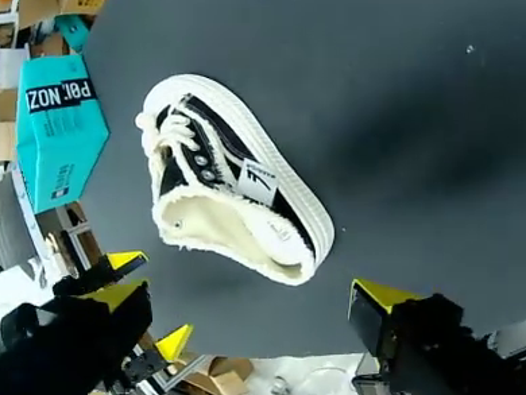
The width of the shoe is 5.6 inches.
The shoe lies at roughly 9.6 inches from the camera.
